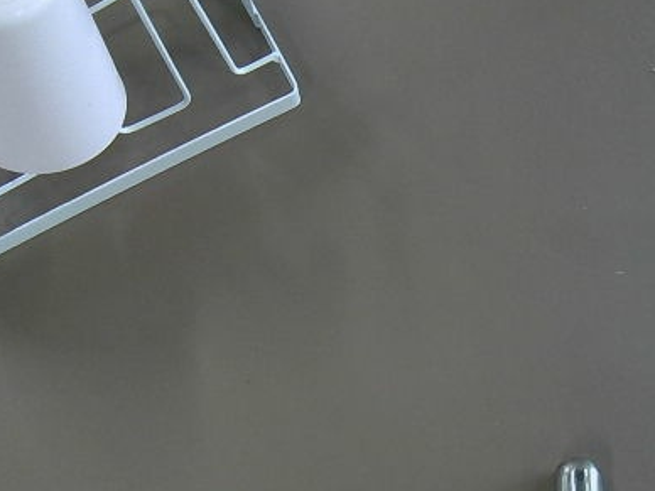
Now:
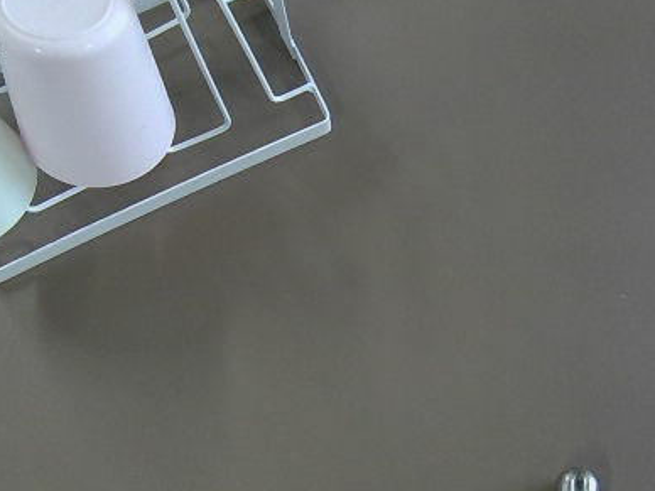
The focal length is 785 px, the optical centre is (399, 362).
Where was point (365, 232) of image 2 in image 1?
[341, 212]
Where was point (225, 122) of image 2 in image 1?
[184, 98]
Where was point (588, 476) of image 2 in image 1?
[588, 467]
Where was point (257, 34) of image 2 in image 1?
[216, 2]
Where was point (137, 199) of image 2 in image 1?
[93, 185]
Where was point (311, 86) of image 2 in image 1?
[276, 56]
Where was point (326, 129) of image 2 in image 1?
[295, 101]
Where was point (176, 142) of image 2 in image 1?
[130, 122]
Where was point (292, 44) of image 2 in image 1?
[255, 11]
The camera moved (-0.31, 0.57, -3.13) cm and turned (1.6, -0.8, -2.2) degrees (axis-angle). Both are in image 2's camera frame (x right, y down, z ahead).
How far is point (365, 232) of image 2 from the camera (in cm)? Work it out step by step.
Same point in image 1: (341, 212)
Lens distortion: small
With the camera's turn undone = (341, 212) rotated by (-1.6, 0.8, 2.2) degrees = (358, 233)
Parallax in x = 358 − 365 = -7 px, too small to triangulate
Estimated depth ≈ 47.5 cm
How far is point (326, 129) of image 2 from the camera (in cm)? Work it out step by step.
Same point in image 1: (295, 101)
Lens distortion: small
With the camera's turn undone = (295, 101) rotated by (-1.6, 0.8, 2.2) degrees = (317, 122)
Parallax in x = 317 − 326 = -9 px, too small to triangulate
Estimated depth ≈ 48.4 cm
